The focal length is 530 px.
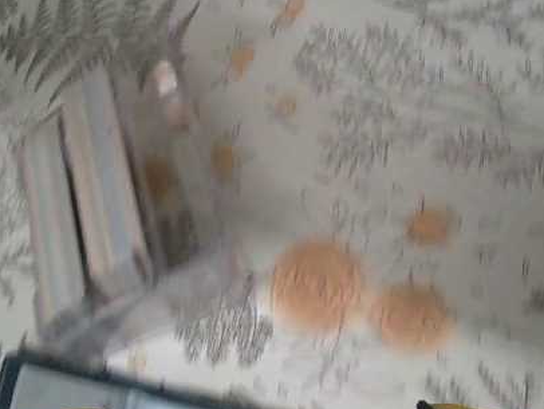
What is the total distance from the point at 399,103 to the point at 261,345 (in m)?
0.124

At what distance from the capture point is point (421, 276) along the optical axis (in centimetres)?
21.3

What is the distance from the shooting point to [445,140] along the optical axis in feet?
0.747

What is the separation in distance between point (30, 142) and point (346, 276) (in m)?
0.152

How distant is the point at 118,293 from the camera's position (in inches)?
7.83

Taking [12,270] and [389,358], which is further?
[12,270]

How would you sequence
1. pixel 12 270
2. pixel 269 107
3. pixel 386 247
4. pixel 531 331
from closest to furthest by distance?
pixel 531 331 < pixel 386 247 < pixel 269 107 < pixel 12 270

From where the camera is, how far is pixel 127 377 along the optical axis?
0.795 ft

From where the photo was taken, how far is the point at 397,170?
0.756 ft

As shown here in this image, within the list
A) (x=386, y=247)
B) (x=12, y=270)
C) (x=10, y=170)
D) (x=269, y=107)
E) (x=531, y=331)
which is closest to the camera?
(x=531, y=331)

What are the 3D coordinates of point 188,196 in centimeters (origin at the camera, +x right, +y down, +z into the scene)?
(-4.2, -0.4, 26.3)

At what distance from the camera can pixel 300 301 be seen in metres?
0.226

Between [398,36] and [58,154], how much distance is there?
0.164m

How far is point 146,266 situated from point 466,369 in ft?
0.415

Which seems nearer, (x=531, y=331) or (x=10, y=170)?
(x=531, y=331)

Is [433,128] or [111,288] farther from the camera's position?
[433,128]

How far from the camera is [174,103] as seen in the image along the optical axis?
28.4 centimetres

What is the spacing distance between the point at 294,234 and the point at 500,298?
0.089 metres

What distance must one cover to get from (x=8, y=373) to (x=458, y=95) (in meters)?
0.253

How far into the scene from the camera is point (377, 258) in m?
0.221

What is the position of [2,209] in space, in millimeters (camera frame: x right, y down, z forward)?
(-160, 3, 303)

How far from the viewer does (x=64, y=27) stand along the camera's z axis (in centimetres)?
33.3

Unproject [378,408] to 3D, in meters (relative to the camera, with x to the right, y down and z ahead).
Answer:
(0.042, 0.080, 0.202)
